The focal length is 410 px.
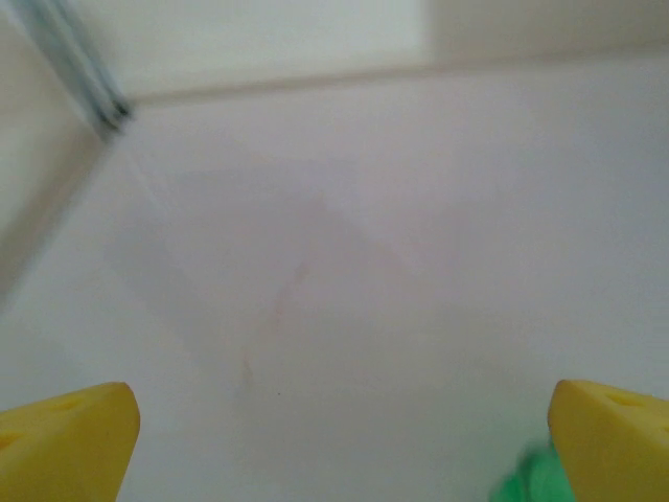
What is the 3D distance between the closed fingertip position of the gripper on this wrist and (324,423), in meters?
0.109

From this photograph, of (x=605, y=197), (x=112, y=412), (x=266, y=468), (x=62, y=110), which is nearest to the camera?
(x=112, y=412)

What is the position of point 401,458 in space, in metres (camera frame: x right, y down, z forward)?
(0.029, 0.090, 0.177)

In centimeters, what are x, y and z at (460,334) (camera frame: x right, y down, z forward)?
(6.4, 4.3, 21.0)

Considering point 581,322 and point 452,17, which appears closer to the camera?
point 581,322

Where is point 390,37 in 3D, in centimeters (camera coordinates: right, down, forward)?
(5.4, -20.7, 39.6)

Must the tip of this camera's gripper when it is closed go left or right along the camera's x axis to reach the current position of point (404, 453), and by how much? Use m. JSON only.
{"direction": "right", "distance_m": 0.029}

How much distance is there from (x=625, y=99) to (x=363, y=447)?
0.325 m

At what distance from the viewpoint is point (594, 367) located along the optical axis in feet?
0.623

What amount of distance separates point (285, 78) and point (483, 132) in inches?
8.62

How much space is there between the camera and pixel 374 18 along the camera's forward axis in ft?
1.260

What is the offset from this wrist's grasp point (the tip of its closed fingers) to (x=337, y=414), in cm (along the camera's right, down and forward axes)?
(-0.1, 4.3, 10.0)

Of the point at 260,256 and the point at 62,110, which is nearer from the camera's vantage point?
the point at 260,256

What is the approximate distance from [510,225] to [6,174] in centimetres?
41.2

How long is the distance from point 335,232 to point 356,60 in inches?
9.14

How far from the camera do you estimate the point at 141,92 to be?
46.0cm

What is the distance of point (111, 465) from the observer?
85 mm

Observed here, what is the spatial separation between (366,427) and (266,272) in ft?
0.366

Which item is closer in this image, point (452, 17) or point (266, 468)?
point (266, 468)

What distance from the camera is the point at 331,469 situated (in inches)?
7.03

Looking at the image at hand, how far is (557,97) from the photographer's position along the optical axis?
33.4cm

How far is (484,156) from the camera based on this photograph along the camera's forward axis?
0.981 ft

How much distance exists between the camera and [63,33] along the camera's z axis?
39.8cm

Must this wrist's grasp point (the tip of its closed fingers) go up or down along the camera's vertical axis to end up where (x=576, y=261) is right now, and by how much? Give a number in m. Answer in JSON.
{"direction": "up", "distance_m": 0.028}

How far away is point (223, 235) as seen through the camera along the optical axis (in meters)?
0.284

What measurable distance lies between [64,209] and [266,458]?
27.2 cm

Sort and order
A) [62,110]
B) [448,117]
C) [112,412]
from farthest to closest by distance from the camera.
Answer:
[62,110]
[448,117]
[112,412]
